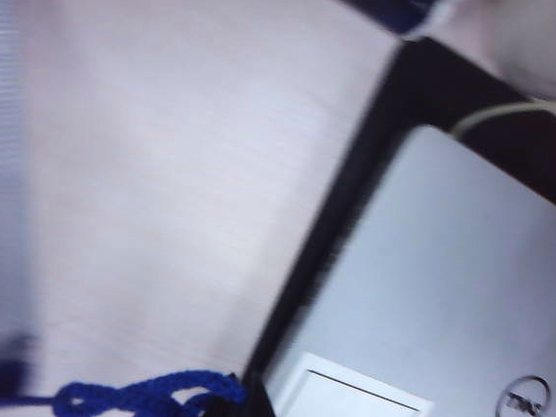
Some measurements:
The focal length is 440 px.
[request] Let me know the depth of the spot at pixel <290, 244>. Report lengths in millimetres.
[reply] 244 mm
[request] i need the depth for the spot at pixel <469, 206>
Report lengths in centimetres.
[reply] 23.4 cm
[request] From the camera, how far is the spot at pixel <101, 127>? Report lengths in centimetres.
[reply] 21.0 cm
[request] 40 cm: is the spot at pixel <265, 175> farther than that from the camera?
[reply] no
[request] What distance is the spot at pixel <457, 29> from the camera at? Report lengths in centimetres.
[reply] 23.9 cm
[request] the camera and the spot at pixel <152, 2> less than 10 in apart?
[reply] yes
